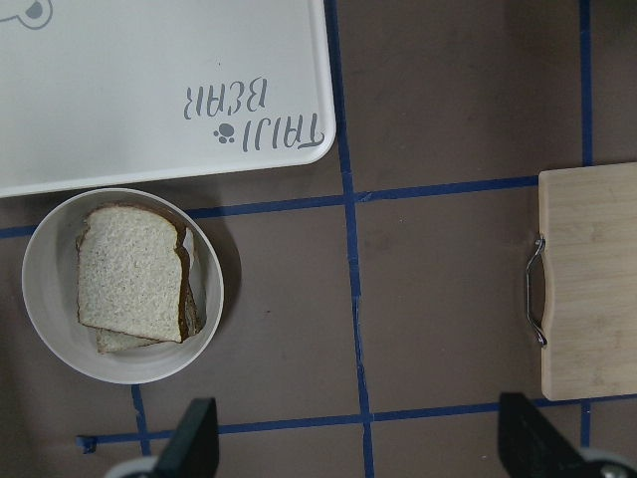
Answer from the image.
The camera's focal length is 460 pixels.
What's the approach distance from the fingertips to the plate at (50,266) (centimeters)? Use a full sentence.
In the pointing direction, the distance still to close between the jaws and the plate at (50,266) is 31.0cm.
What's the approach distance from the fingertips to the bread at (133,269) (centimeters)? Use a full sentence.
In the pointing direction, the distance still to close between the jaws and the bread at (133,269) is 27.6cm.
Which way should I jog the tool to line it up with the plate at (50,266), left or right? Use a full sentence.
Compared with the jaws, the plate at (50,266) is off to the left.
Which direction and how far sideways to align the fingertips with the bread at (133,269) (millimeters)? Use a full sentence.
The left-right offset of the bread at (133,269) with respect to the end effector is 189mm to the left.
